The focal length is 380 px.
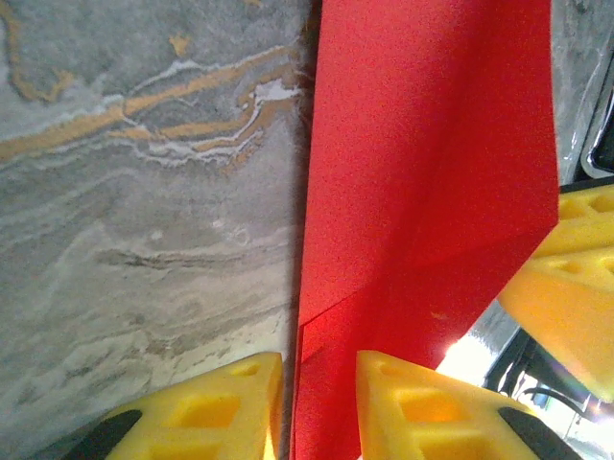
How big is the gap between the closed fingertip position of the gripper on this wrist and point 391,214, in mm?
46

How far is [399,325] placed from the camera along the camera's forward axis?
0.118 meters

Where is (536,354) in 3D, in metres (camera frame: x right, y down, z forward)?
(0.233, 0.128, 0.387)

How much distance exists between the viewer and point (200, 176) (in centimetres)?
6.2

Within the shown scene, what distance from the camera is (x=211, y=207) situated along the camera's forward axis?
66 mm

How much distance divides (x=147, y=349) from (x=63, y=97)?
4.2 centimetres

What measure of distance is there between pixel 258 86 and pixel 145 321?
4.4 cm

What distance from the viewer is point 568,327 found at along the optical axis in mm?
101

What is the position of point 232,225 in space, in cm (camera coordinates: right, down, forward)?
(-1.5, -0.1, 7.0)

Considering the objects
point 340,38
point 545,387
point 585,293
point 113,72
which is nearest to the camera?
point 113,72

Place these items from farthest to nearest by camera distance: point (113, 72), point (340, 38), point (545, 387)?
point (545, 387) → point (340, 38) → point (113, 72)

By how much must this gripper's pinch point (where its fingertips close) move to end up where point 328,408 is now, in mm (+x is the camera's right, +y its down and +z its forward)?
(4, 20, 24)

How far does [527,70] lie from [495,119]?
0.014 metres

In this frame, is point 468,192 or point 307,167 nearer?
point 307,167

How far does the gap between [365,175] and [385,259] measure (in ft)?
0.096

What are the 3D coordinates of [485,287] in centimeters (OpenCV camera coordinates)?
(5.0, 1.6, 10.7)

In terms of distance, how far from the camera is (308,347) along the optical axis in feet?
0.326

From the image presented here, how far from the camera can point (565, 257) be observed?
106 millimetres

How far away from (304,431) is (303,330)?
0.039m

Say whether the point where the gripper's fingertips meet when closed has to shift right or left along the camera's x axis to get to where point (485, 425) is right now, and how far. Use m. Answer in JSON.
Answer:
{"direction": "right", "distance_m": 0.026}

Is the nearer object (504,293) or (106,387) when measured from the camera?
(106,387)

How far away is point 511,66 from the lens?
9.9cm

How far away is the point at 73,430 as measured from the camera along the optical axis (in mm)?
60

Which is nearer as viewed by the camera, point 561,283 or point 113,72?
point 113,72

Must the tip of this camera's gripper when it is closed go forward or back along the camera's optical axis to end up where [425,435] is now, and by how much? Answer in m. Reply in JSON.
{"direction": "back", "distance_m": 0.035}

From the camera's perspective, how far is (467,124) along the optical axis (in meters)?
0.105

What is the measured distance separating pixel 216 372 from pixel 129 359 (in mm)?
20
